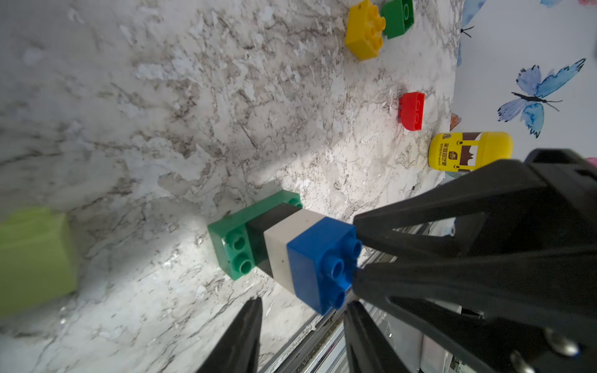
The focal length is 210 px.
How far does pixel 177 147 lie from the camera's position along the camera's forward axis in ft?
0.370

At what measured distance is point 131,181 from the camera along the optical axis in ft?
0.331

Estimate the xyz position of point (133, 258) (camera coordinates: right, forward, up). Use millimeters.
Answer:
(-85, 106, -33)

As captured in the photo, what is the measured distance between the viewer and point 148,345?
0.117 metres

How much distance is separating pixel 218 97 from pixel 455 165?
44.5cm

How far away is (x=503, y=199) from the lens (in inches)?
3.10

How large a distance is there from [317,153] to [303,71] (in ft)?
0.210

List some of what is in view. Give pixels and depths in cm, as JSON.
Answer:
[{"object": "green base brick", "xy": [232, 232], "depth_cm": 12.1}, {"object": "bench", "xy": [162, 97], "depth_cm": 10.5}]

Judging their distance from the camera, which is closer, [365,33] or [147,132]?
[147,132]

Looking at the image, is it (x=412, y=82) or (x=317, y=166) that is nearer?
(x=317, y=166)

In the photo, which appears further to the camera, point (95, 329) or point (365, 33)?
point (365, 33)

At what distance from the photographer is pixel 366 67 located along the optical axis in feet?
0.747

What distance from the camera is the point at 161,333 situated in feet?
0.398

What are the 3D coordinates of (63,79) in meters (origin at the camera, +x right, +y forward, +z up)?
(-0.093, 0.082, 0.041)

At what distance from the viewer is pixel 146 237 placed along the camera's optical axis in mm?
109

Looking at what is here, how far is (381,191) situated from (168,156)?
0.880 ft

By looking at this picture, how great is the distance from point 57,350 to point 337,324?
0.255 meters

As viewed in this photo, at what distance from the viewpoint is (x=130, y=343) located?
0.111 meters
